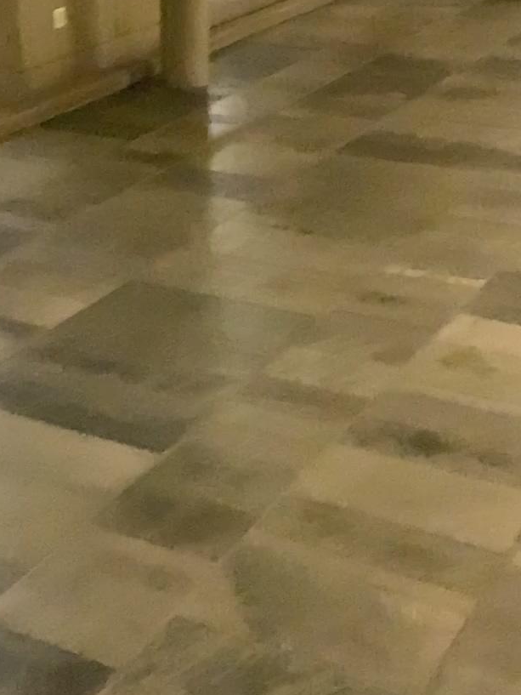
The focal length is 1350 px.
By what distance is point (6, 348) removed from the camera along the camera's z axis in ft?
11.3

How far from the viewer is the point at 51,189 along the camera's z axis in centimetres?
464

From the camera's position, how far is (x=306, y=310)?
370 centimetres

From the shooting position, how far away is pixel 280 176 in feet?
15.7

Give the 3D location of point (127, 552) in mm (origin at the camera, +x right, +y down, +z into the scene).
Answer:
(-256, 395, 2618)

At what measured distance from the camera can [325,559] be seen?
261cm

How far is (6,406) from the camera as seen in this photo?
124 inches

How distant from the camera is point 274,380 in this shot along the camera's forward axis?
3305 mm

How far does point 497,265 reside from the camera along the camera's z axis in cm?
400

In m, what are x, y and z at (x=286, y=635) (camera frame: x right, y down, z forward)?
(0.04, 0.50, 2.39)

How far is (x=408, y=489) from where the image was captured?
2.86 meters
